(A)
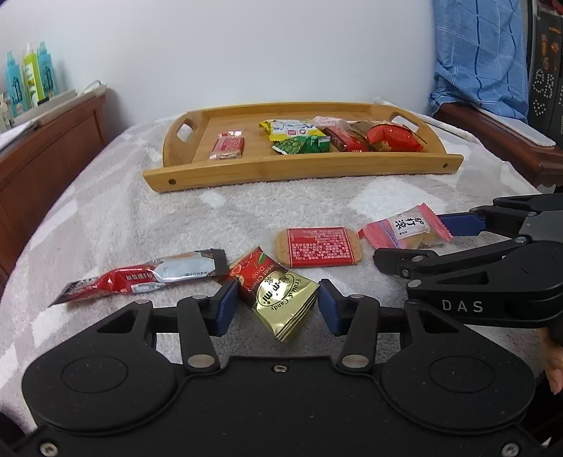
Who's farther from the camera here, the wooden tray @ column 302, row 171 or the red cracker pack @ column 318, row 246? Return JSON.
{"estimate": "wooden tray"}
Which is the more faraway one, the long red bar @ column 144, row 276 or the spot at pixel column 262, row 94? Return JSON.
{"estimate": "spot at pixel column 262, row 94"}
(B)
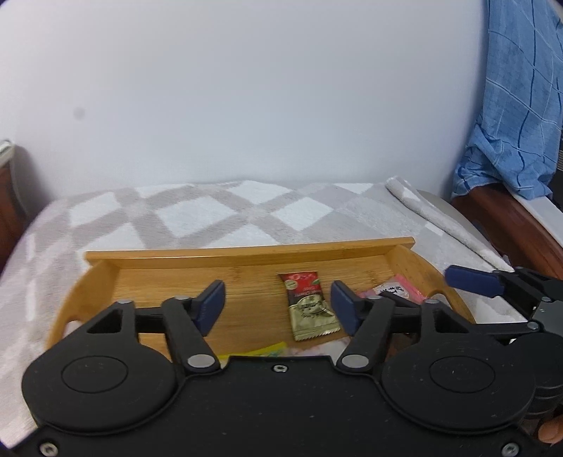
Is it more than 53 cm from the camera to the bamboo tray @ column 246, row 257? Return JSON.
{"estimate": false}
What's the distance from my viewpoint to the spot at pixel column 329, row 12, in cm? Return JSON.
{"estimate_cm": 30.2}
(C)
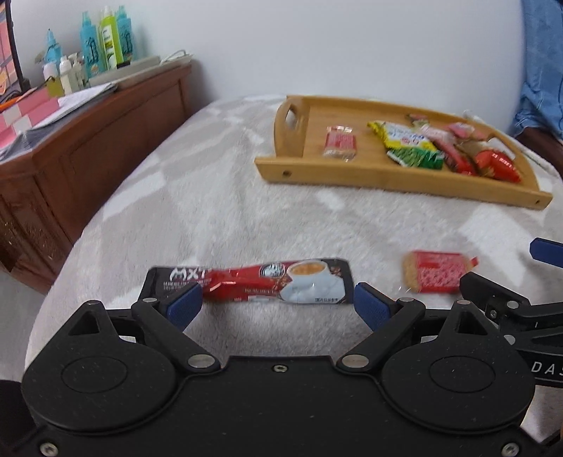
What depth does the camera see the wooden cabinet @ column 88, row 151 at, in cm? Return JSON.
{"estimate_cm": 29.4}
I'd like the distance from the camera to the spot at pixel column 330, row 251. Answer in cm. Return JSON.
{"estimate_cm": 19.8}
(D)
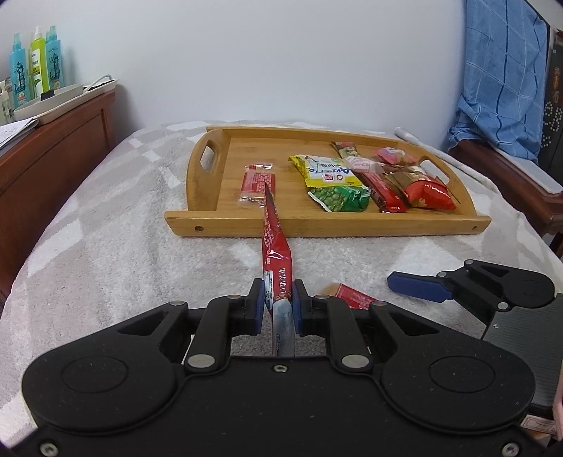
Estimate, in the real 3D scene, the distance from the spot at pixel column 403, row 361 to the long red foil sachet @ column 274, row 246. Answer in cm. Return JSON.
{"estimate_cm": 12.1}
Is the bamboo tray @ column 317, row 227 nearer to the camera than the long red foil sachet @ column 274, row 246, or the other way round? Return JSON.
{"estimate": "long red foil sachet"}
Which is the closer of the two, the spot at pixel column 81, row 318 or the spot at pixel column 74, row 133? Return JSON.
{"estimate": "spot at pixel column 81, row 318"}
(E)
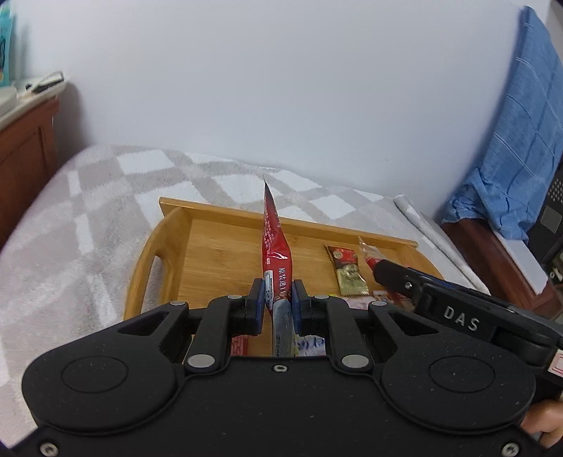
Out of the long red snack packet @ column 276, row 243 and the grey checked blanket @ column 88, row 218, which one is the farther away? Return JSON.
{"estimate": "grey checked blanket"}
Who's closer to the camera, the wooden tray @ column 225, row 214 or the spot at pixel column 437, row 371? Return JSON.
{"estimate": "spot at pixel column 437, row 371"}
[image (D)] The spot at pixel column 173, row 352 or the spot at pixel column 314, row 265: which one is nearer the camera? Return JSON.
{"estimate": "spot at pixel column 173, row 352"}
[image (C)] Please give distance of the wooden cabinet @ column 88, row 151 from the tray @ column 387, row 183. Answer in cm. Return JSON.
{"estimate_cm": 38.9}
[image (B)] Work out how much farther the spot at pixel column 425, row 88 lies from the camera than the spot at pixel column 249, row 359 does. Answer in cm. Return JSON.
{"estimate_cm": 33.9}
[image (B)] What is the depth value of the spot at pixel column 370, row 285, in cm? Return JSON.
{"estimate_cm": 25.4}
